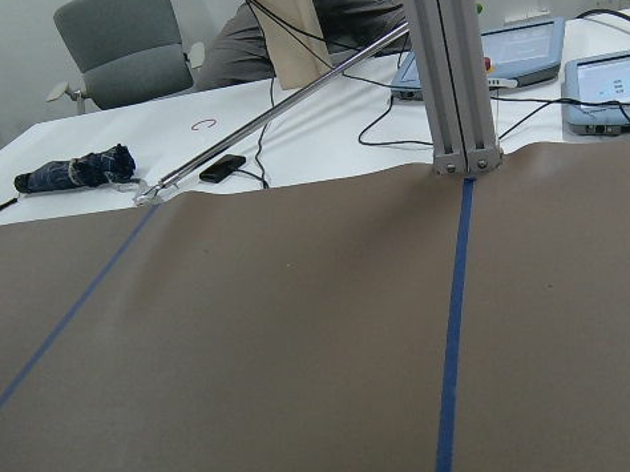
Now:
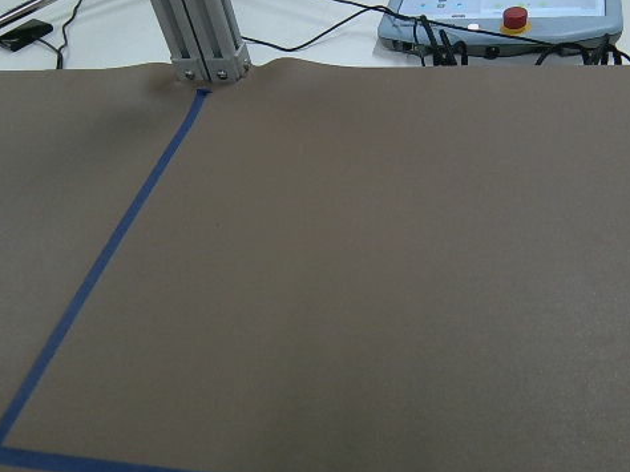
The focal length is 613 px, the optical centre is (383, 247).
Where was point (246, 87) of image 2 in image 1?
[506, 171]
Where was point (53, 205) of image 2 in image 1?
[376, 289]
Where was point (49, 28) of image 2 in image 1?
[243, 160]
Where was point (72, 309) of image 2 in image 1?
[449, 374]
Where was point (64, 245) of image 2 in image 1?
[407, 321]
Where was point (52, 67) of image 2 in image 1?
[259, 191]
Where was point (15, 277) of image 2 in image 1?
[374, 353]
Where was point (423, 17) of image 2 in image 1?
[614, 102]
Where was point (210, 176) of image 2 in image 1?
[517, 247]
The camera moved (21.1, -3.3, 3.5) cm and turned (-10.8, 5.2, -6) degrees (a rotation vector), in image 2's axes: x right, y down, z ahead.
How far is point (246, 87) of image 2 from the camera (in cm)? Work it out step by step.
Same point in image 1: (506, 171)
Lens distortion: small
Without the rotation = (506, 171) rotated by (10.8, -5.2, 6) degrees = (466, 63)
Parallax in x = 466 - 246 = 220 px
Pixels from centre = 466 - 383 = 83 px
Depth = (focal length · move right - pixels from centre · move ahead) / parallax = (613 · 21.1 - 83 · 3.5) / 220 = (12934.3 - 290.5) / 220 = 12643.8 / 220 = 57.5 cm
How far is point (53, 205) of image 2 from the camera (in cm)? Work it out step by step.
Same point in image 1: (376, 289)
Lens distortion: small
Without the rotation = (376, 289) rotated by (10.8, -5.2, 6) degrees = (322, 169)
Parallax in x = 322 - 53 = 269 px
Pixels from centre = 322 - 383 = -61 px
Depth = (focal length · move right - pixels from centre · move ahead) / parallax = (613 · 21.1 - (-61) · 3.5) / 269 = (12934.3 - (-213.5)) / 269 = 13147.8 / 269 = 48.9 cm
